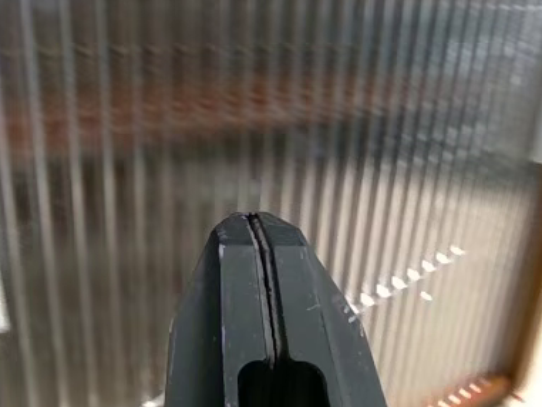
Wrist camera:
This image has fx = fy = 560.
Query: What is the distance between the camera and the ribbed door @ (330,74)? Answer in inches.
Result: 6.3 inches from the camera.
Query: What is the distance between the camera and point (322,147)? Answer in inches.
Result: 6.5 inches from the camera.
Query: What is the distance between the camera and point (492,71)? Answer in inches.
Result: 8.3 inches from the camera.
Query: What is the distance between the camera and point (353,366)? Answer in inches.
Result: 2.8 inches from the camera.
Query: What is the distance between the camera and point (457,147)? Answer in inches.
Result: 8.5 inches from the camera.
